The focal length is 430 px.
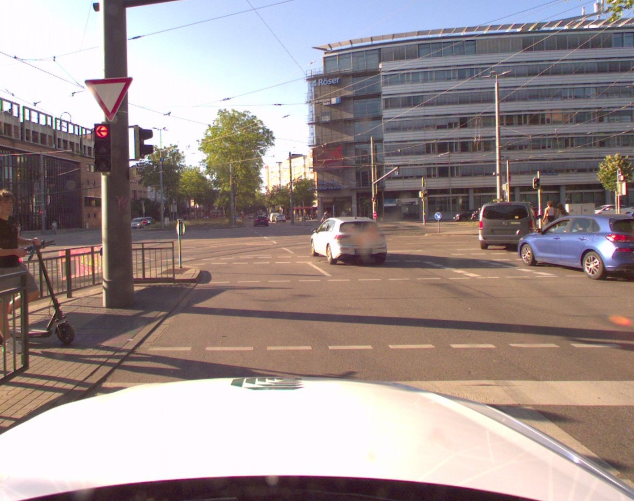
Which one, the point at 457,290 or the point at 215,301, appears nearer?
the point at 215,301

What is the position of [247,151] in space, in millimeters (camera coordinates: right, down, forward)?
(-12184, -16635, 72149)

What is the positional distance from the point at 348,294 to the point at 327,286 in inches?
42.0

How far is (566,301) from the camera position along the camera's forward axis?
8161 mm

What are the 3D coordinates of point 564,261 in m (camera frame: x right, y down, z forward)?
(5.98, 0.23, 11.69)

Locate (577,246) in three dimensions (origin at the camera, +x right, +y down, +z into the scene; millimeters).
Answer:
(5983, -135, 11081)

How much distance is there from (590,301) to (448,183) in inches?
2167

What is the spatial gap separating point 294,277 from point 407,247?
30.8 ft

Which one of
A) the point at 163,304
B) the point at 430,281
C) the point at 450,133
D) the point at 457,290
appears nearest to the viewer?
the point at 163,304

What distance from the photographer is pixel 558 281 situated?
1022 cm

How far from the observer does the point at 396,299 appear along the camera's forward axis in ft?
26.5

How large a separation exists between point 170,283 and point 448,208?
57046 mm

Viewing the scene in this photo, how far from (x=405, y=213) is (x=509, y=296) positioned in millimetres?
56123

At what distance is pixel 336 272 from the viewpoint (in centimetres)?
1180

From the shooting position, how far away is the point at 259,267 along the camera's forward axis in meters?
12.8

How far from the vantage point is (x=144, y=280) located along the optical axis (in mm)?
9896

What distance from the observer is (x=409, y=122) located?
60355 mm

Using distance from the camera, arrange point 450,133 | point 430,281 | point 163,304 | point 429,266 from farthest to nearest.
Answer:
point 450,133
point 429,266
point 430,281
point 163,304

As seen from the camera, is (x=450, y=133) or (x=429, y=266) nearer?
(x=429, y=266)

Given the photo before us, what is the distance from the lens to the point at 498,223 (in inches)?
676

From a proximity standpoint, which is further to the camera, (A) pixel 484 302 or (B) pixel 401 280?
(B) pixel 401 280

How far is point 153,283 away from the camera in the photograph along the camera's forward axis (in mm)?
9796

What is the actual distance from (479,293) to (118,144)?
7190 mm
